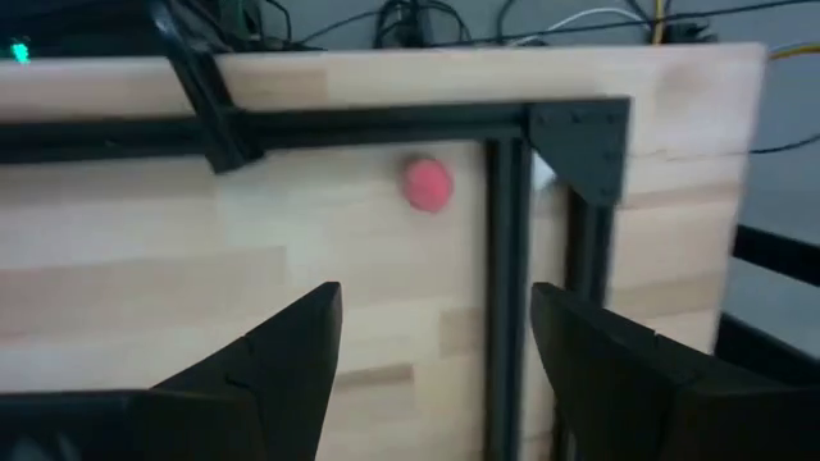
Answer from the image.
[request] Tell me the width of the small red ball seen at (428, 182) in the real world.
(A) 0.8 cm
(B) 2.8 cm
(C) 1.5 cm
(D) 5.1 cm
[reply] (B) 2.8 cm
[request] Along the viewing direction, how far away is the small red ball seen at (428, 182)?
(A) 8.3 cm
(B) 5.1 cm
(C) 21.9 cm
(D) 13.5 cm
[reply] (C) 21.9 cm
